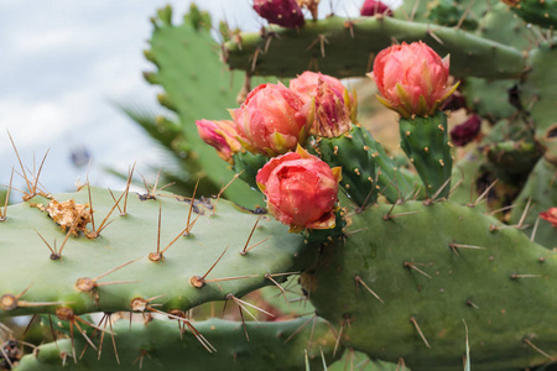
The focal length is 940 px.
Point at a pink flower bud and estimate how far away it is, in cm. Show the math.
Location: (412, 79)
Opposite edges: (375, 59), (447, 97)
Size in the image = √((447 − 375)² + (97 − 59)²) = 81 px
True size ≈ 4.8 cm
Distance from the camera = focal length × true size / size in the image = 940 × 4.8 / 81 = 55.7 cm
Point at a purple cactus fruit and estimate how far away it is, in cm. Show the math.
Location: (466, 131)
Opposite edges: (453, 142), (480, 118)
Size in the image = √((480 − 453)² + (142 − 118)²) = 36 px
True size ≈ 3.4 cm
Distance from the camera = focal length × true size / size in the image = 940 × 3.4 / 36 = 88.8 cm
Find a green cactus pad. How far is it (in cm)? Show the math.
Location: (363, 46)
Opposite edges: (224, 46), (521, 56)
Size in the image = √((521 − 224)² + (56 − 46)²) = 297 px
True size ≈ 22.4 cm
Distance from the camera = focal length × true size / size in the image = 940 × 22.4 / 297 = 70.9 cm
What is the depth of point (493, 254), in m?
0.588
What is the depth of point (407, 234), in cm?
57.3
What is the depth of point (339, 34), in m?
0.692
